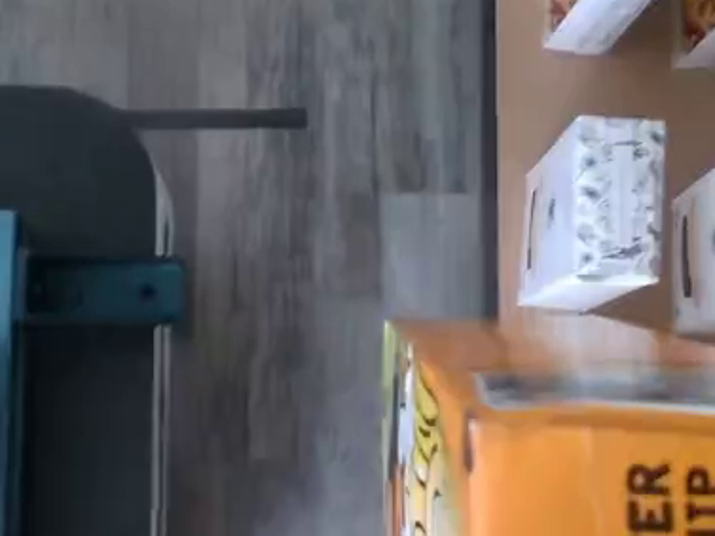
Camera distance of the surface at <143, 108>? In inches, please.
Looks like 43.1 in.

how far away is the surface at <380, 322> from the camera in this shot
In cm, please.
107.6 cm, roughly.

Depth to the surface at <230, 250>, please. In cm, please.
Depth: 107.6 cm.

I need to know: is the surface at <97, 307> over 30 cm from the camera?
yes

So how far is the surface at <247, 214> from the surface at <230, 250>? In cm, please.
Somewhere around 3.8 cm.

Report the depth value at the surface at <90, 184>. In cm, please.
About 73.9 cm.

